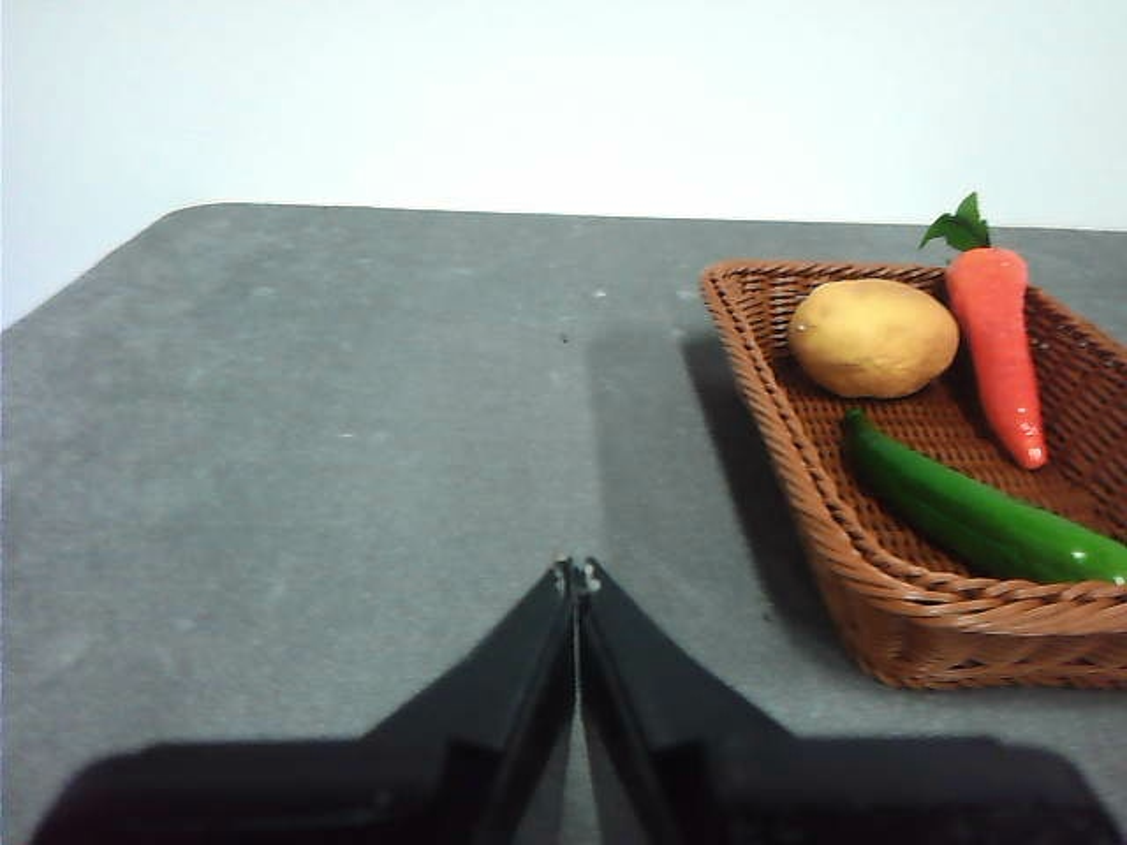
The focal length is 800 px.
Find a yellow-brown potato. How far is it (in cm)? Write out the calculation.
Location: (876, 337)
Edges: (873, 279), (873, 398)
Span in pixels = 398 − 279 = 119 px
Real span ≈ 6.2 cm
Depth = focal length × real span / span in pixels = 800 × 6.2 / 119 = 41.7 cm
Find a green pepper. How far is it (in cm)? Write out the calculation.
Location: (969, 511)
Edges: (956, 556), (991, 487)
Span in pixels = √((991 − 956)² + (556 − 487)²) = 77 px
Real span ≈ 3.0 cm
Depth = focal length × real span / span in pixels = 800 × 3.0 / 77 = 31.2 cm
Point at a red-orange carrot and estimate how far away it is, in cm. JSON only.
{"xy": [999, 345], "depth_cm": 40.3}
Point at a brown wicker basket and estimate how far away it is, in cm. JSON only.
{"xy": [828, 530], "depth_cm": 25.7}
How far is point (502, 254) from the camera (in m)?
0.63
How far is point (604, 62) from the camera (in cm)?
66.7
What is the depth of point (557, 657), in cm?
10.5
